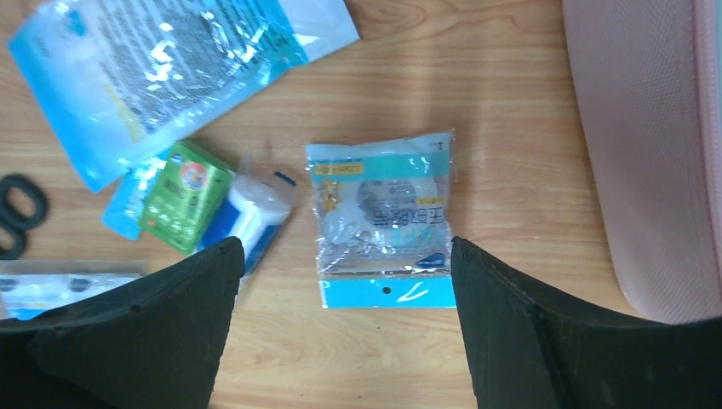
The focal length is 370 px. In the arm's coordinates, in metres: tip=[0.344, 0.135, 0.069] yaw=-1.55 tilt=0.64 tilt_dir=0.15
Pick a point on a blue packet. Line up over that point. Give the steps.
Blue packet: at (139, 67)
Spot straight below the gripper: (355, 216)
Error right in the picture ≈ -0.110 m
Error up in the picture ≈ 0.077 m
Picture right, in the arm's axes = (cos(yaw), sin(yaw)) = (cos(-1.55), sin(-1.55)) = (0.021, -1.000)
Picture up, in the arm's axes = (-sin(yaw), cos(yaw)) = (1.000, 0.021)
Move = error right × picture right + error up × picture up = -0.110 × (0.021, -1.000) + 0.077 × (1.000, 0.021) = (0.075, 0.112) m
Target = tip + move = (0.344, 0.135) + (0.075, 0.112) = (0.419, 0.247) m
Distance to move = √(0.075² + 0.112²) = 0.135 m
Lined up already (within 0.02 m)? 0.135 ≥ 0.02, so no
